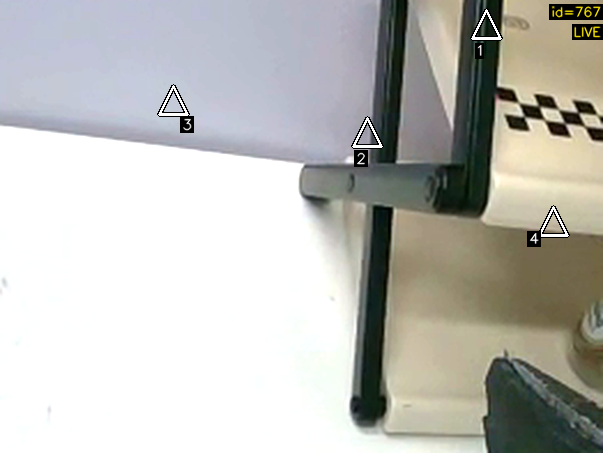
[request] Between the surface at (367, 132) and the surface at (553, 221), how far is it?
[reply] approx. 31.8 centimeters
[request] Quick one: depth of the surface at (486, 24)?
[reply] approx. 45.6 centimeters
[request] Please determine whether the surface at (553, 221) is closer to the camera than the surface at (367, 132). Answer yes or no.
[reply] yes
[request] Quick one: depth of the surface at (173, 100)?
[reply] approx. 73.2 centimeters
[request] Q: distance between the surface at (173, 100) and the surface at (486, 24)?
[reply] approx. 33.8 centimeters
